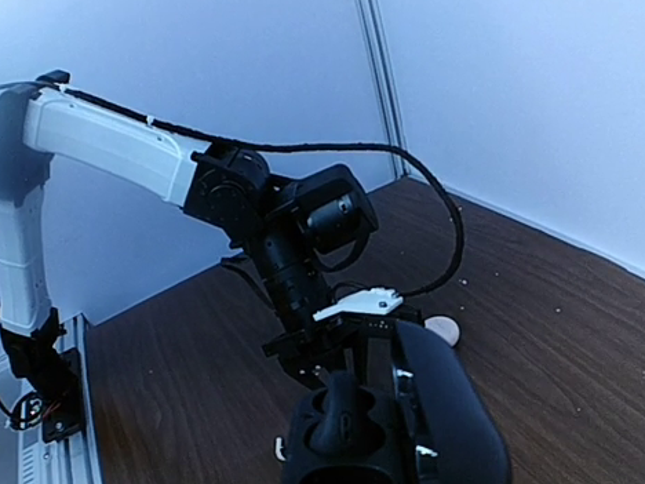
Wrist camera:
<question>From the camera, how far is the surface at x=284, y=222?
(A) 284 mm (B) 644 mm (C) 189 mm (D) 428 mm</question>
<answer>D</answer>
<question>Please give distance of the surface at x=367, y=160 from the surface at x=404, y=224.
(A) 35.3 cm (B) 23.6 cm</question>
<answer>B</answer>
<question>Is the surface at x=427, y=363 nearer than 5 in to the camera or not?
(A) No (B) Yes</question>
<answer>B</answer>
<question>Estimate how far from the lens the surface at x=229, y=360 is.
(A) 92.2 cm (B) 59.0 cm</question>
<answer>B</answer>
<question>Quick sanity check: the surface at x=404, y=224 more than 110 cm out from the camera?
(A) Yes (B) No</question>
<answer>B</answer>
